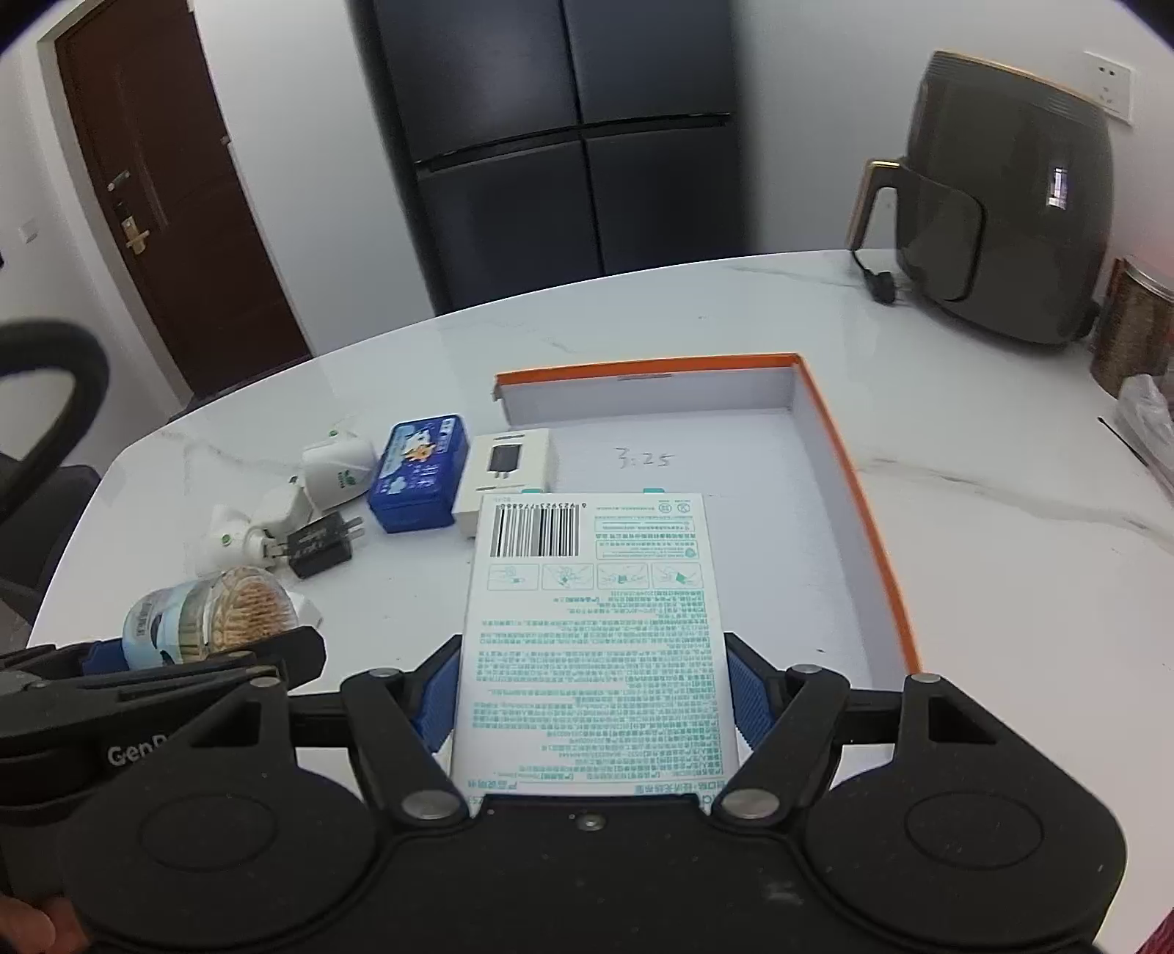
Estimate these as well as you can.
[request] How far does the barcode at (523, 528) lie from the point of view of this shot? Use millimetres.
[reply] 147 millimetres
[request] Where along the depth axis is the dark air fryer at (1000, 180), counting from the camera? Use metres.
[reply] 0.333 metres
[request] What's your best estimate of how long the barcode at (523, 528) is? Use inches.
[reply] 0.9 inches
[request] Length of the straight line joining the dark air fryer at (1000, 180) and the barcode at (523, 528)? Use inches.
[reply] 21.6 inches
